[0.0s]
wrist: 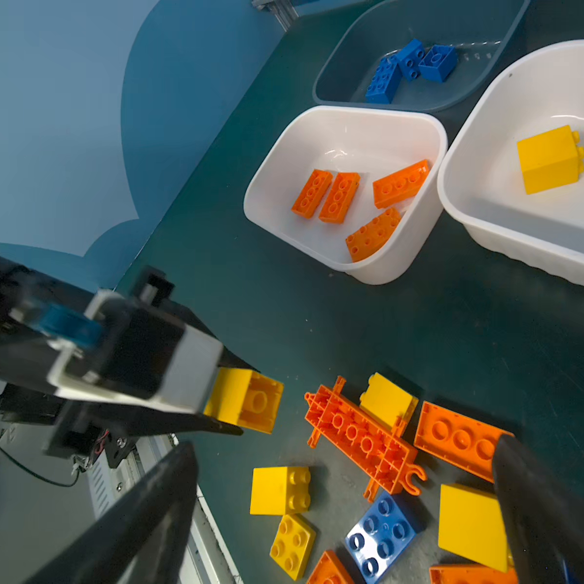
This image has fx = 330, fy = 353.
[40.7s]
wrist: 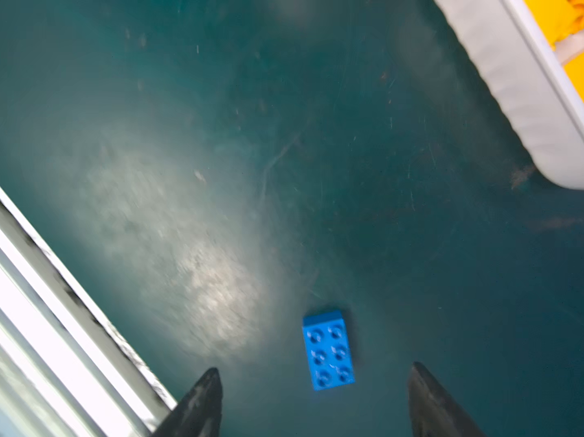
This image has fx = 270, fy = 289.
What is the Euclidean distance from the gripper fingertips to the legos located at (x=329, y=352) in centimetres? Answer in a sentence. The gap is 12.1 centimeters.
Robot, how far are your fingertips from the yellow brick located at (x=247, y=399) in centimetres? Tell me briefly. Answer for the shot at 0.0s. 11.2 centimeters, roughly.
